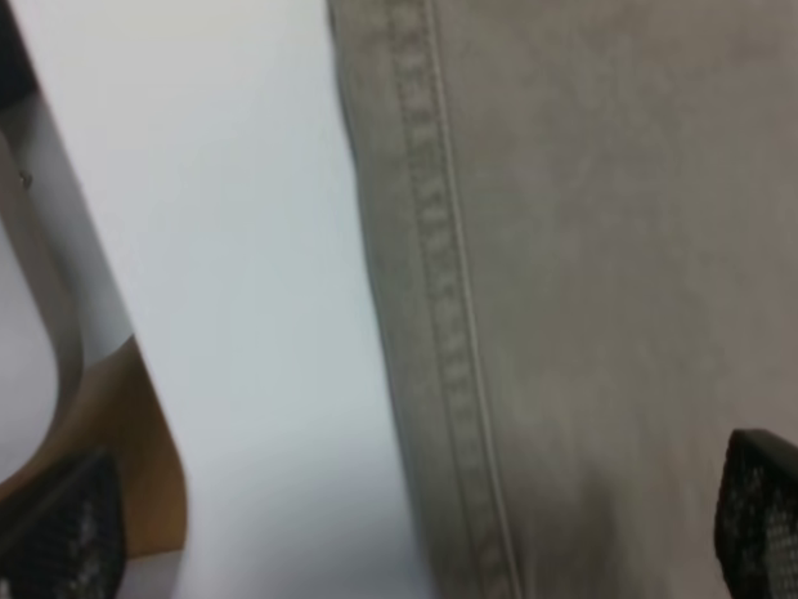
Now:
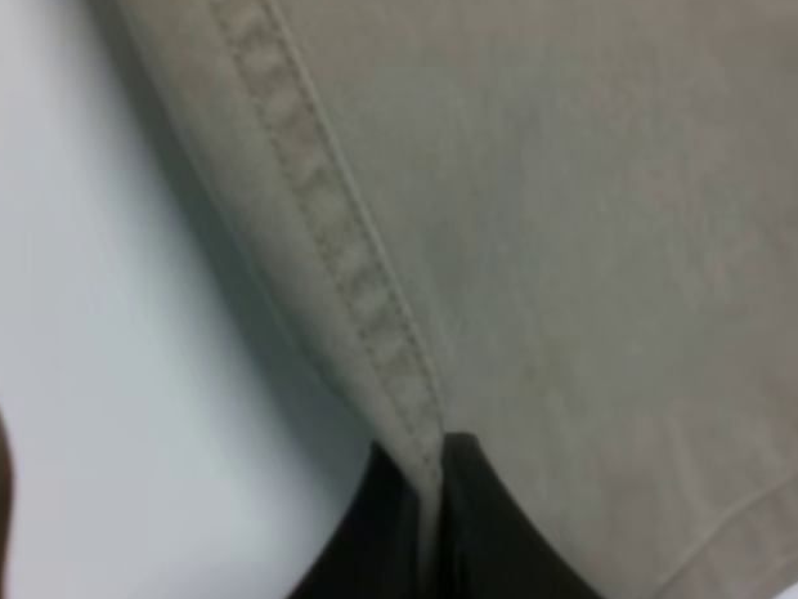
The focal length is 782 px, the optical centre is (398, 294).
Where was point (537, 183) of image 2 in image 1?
[781, 325]
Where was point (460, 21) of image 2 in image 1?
[730, 145]
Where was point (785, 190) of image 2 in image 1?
out of view
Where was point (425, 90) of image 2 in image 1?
[677, 216]
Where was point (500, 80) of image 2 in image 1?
[762, 212]
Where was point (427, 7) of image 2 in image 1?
[698, 127]
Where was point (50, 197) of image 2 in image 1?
[270, 283]
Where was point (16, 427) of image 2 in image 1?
[202, 495]
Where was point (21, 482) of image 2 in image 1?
[199, 546]
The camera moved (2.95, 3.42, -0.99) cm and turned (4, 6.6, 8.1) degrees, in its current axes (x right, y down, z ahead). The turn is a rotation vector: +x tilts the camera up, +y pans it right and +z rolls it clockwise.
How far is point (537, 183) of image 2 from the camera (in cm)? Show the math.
In image 1: (781, 325)
Lens distortion: small
With the camera's turn undone = (781, 325) rotated by (-4, -6.6, -8.1) degrees = (680, 331)
Disparity in y = 331 − 183 = 148 px
Pixels from centre = 331 − 294 = 37 px
Depth = (focal length × move down − pixels from centre × move ahead) ÷ disparity = (782 × 3.42 − 37 × (-0.99)) ÷ 148 = (2674.44 − (-36.63)) ÷ 148 = 2711.07 ÷ 148 = 18.3 cm
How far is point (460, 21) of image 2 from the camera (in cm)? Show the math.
In image 1: (730, 145)
Lens distortion: small
With the camera's turn undone = (730, 145) rotated by (-4, -6.6, -8.1) degrees = (606, 169)
Disparity in y = 169 − 21 = 148 px
Pixels from centre = 169 − 294 = -125 px
Depth = (focal length × move down − pixels from centre × move ahead) ÷ disparity = (782 × 3.42 − (-125) × (-0.99)) ÷ 148 = (2674.44 − 123.75) ÷ 148 = 2550.69 ÷ 148 = 17.2 cm
